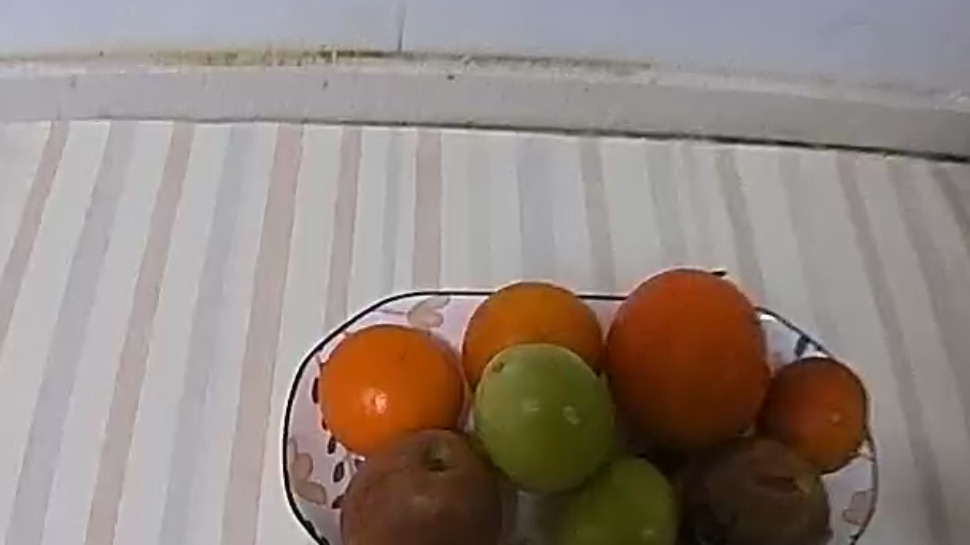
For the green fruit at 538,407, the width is 0.061 m.
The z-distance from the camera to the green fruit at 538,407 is 0.373 m.
